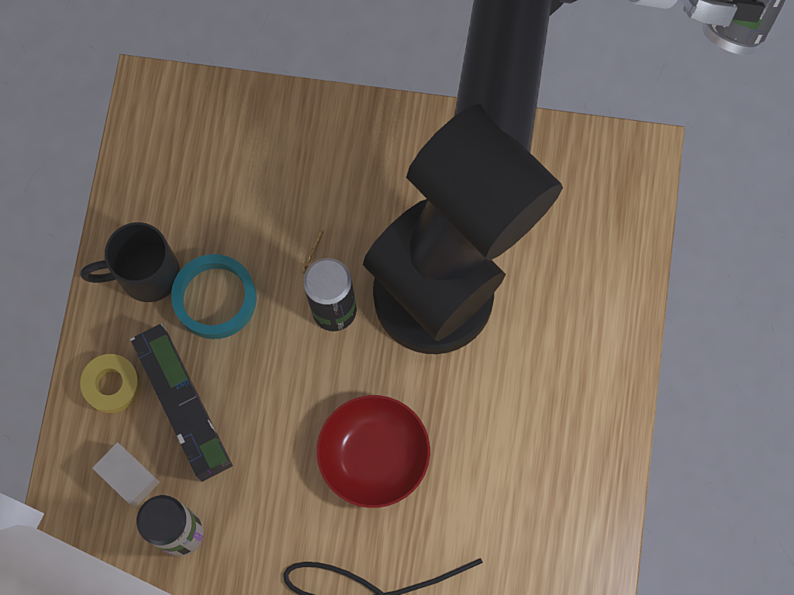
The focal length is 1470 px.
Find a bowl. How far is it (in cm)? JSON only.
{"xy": [373, 451], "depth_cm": 169.7}
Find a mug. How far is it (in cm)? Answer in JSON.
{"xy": [137, 263], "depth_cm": 176.1}
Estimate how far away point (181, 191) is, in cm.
178.8
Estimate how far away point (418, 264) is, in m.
1.579
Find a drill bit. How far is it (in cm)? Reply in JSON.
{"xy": [313, 250], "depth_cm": 176.1}
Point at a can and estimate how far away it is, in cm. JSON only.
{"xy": [170, 525], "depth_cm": 154.9}
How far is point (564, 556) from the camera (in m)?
1.666
